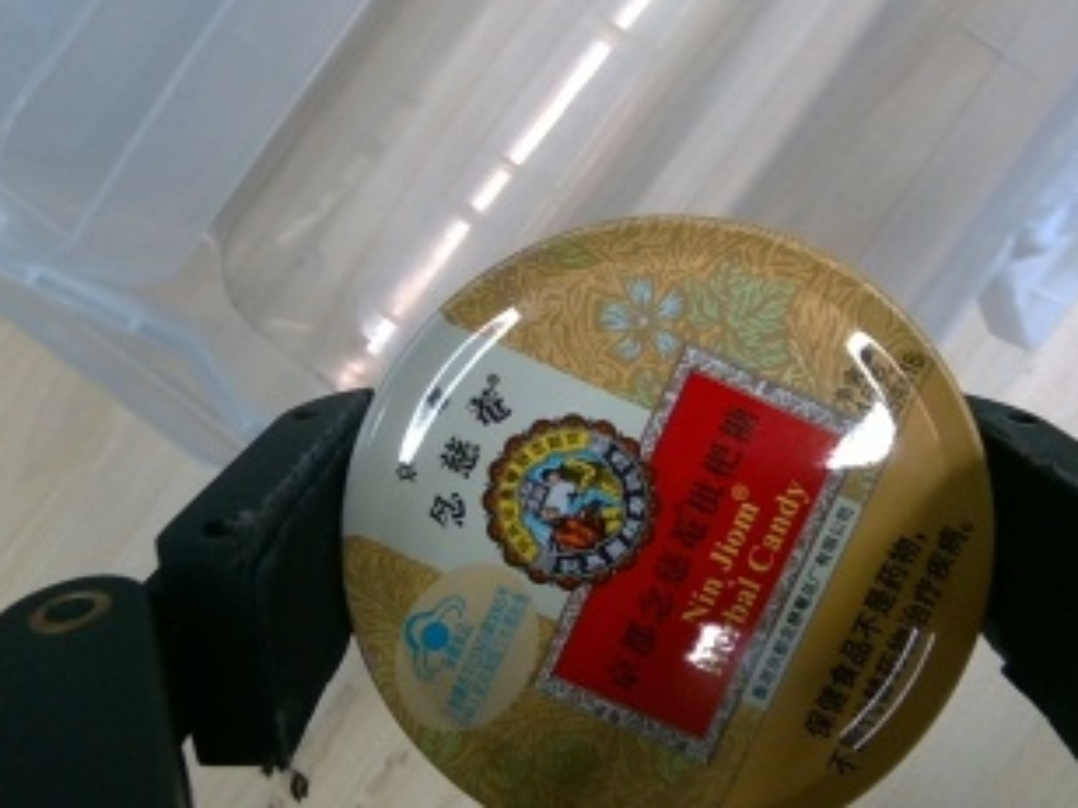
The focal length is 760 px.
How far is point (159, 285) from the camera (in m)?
0.25
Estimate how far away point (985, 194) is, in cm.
23.9
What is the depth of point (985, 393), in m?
0.24
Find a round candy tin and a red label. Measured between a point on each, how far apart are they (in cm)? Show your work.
Round candy tin: pixel (670, 515), depth ≈ 7.8 cm
Red label: pixel (670, 617), depth ≈ 7.9 cm
Gap in the image plane ≈ 1.1 cm
Depth gap = 7.9 - 7.8 = 0.1 cm
Distance = √(gap in the image plane² + depth gap²) = √(1.1² + 0.1²) = 1.1 cm
